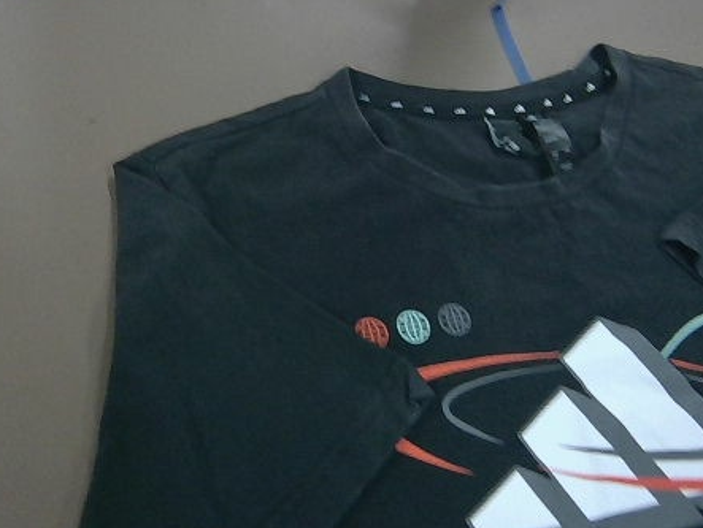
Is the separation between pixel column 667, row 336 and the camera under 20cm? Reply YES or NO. NO
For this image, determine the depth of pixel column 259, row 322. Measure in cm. 38.1cm
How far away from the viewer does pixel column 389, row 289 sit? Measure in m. 0.401m
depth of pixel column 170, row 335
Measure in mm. 367mm
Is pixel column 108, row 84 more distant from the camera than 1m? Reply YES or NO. NO
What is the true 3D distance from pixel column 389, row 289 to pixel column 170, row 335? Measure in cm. 11.7cm
